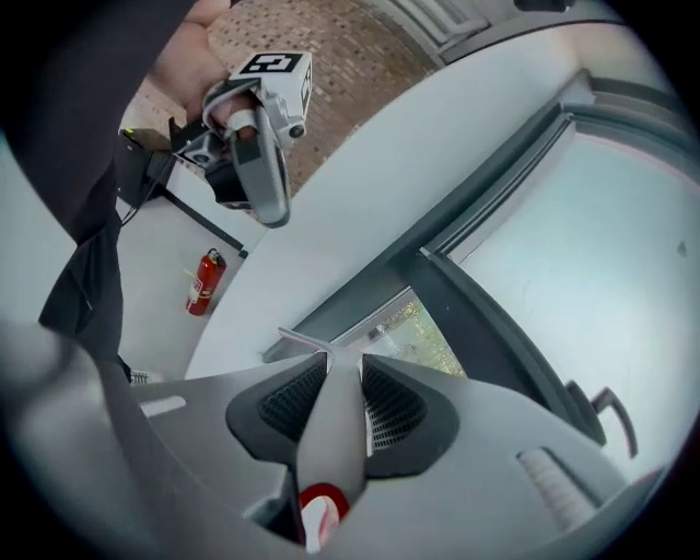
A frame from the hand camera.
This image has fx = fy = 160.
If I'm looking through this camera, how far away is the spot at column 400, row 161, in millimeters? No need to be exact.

300 millimetres

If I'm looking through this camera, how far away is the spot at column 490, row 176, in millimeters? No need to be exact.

298 millimetres

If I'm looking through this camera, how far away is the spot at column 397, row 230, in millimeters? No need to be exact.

388 millimetres

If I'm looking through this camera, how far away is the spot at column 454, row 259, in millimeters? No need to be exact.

358 millimetres

